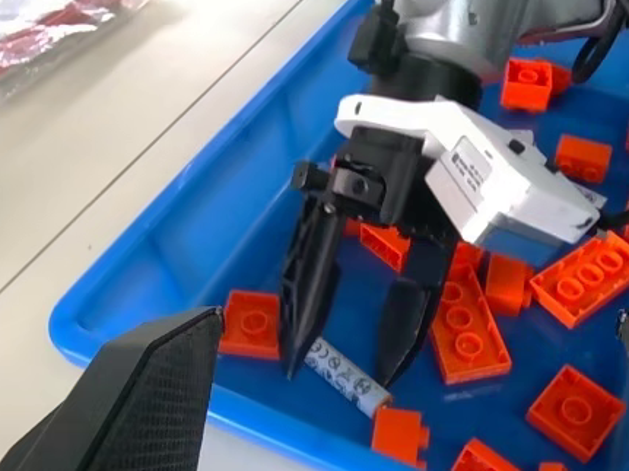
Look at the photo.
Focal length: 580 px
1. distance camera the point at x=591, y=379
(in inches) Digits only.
9.3
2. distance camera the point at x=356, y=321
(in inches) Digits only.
10.5
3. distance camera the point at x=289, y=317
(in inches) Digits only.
9.2
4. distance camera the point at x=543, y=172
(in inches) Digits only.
6.8
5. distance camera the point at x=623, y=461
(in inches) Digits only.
7.9
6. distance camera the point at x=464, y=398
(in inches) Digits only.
9.3
